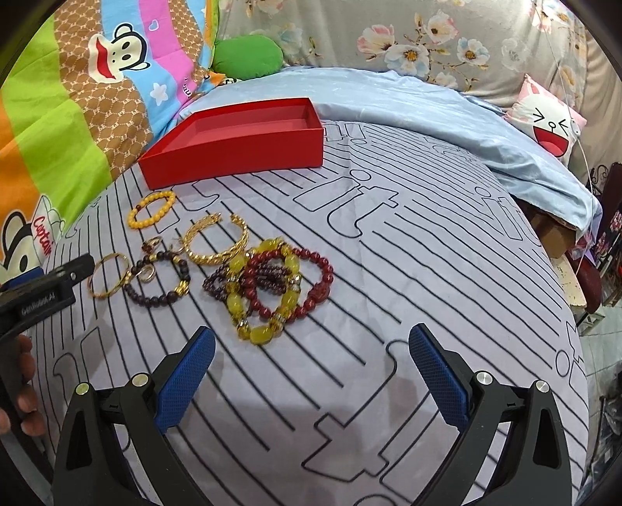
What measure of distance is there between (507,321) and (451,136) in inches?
16.14

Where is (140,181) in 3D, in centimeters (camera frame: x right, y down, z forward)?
(-26.4, -12.4, 28.8)

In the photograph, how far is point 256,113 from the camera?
40.3 cm

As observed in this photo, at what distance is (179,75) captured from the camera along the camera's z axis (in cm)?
41.7

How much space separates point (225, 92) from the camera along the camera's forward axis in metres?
0.567

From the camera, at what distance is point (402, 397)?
0.114 meters

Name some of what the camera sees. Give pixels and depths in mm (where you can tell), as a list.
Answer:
- dark bead bracelet (159, 281)
- light blue sheet (427, 104): 505 mm
- empty red box (241, 136): 232 mm
- thin gold bangle (109, 275)
- woven gold cuff (218, 243): 197 mm
- yellow bead bracelet (152, 209)

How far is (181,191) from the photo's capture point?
0.257m

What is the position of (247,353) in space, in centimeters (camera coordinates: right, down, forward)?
(-3.9, 5.5, 13.5)

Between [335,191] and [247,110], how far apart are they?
312 mm

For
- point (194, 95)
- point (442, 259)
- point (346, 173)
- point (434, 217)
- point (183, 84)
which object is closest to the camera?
point (442, 259)

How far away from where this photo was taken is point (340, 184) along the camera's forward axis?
0.252 m

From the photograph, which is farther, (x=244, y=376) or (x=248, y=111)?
(x=248, y=111)

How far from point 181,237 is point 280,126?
307 millimetres

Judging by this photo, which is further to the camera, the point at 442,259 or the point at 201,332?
the point at 442,259

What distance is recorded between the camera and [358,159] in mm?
295

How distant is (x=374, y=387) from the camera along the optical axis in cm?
12.0

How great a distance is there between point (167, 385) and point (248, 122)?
48.3 cm
